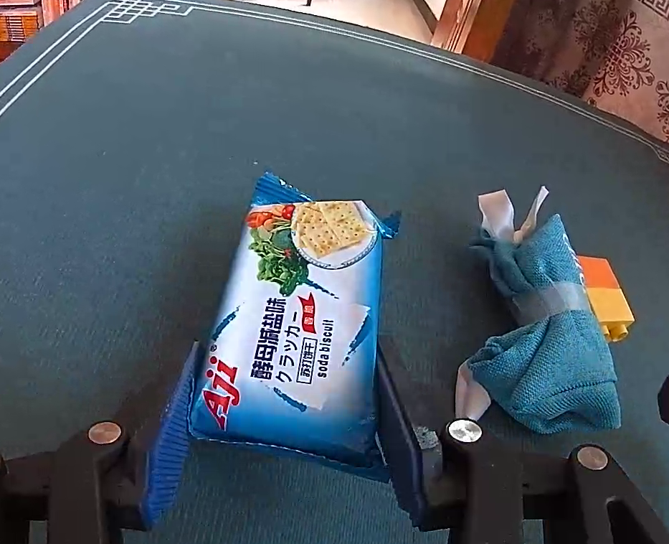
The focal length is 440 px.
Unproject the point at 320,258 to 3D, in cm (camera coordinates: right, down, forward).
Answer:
(-0.4, -0.4, 13.2)

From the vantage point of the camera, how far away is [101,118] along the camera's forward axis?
217 mm

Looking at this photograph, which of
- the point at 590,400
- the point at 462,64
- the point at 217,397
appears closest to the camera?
the point at 217,397

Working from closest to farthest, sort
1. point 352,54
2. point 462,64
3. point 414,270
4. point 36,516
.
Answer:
point 36,516, point 414,270, point 352,54, point 462,64

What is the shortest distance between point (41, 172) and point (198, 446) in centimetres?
15.6

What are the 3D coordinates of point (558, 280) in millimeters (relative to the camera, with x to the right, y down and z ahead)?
(91, 5, 163)

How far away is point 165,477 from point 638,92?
0.718 meters

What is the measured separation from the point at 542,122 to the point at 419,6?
3439 millimetres

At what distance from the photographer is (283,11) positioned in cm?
37.7

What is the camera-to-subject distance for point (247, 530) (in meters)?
0.120

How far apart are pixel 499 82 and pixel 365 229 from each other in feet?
1.148

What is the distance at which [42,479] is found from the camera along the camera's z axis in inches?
2.55

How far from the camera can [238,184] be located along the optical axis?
212mm

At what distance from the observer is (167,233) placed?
0.596ft

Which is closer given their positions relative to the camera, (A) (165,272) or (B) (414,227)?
(A) (165,272)

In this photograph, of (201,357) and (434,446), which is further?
(201,357)

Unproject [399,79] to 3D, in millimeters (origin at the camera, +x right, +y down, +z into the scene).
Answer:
(56, -155, 334)

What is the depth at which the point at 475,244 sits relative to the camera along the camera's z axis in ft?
0.689

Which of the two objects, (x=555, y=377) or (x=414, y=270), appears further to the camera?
(x=414, y=270)

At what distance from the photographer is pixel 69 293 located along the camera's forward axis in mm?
150

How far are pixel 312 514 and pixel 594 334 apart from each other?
0.405ft

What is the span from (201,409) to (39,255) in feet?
0.369

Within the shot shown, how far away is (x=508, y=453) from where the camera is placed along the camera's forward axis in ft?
0.256
